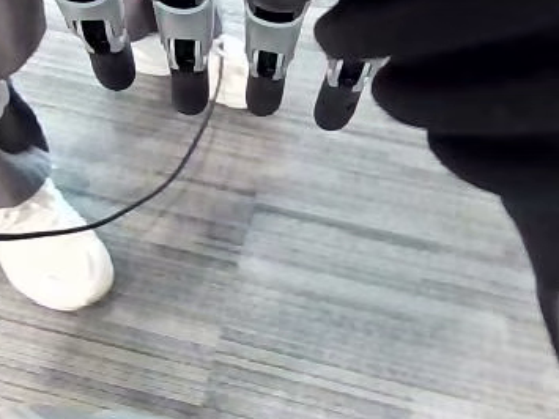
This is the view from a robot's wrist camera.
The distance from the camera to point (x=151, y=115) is 68.3 cm.
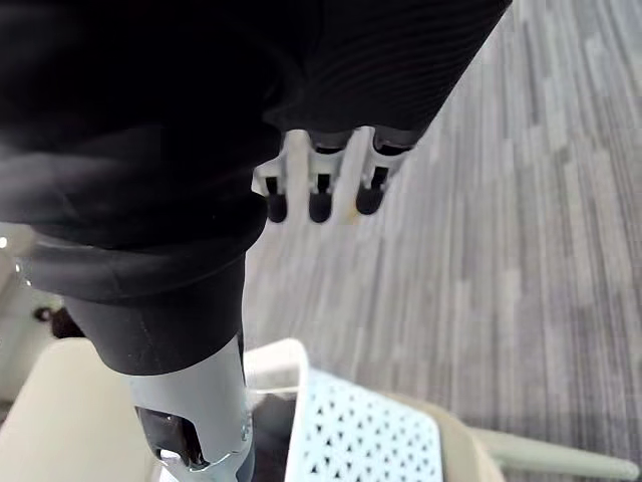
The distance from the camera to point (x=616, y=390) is 45.4 cm.
